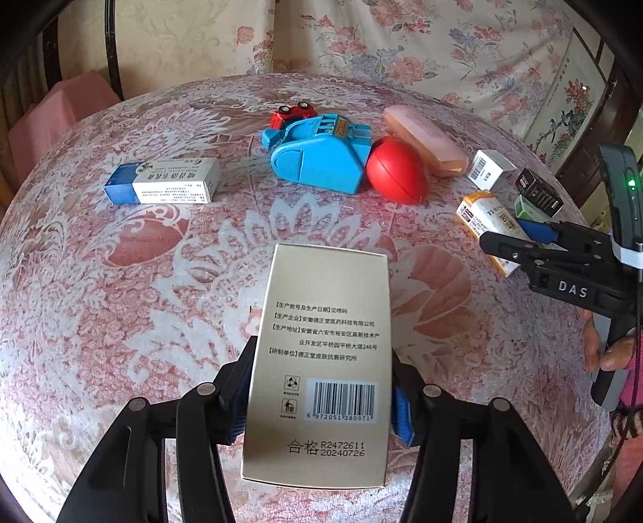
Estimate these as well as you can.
Range to the blue-white box at pixel [165, 181]?
A: 24.7 centimeters
B: 15.4 centimeters

B

Report the depth value at the gold box at pixel [326, 362].
A: 7.5 centimeters
B: 14.5 centimeters

A

The point at [224, 406] — depth?
A: 1.6 centimeters
B: 3.3 centimeters
C: 6.7 centimeters
D: 0.8 centimeters

C

Not the pixel distance, the real one: how far is the blue toy at pixel [318, 157] from the gold box at pixel [326, 362]?
A: 15.4 centimeters
B: 25.6 centimeters

A

What's the camera's distance to the point at [316, 196]?
A: 37.3 centimeters
B: 19.4 centimeters
C: 71.5 centimeters

B

Looking at this photo, what's the depth of the blue toy at pixel [318, 157]?
A: 94.2 centimeters
B: 30.4 centimeters
C: 53.5 centimeters
D: 17.3 centimeters

D

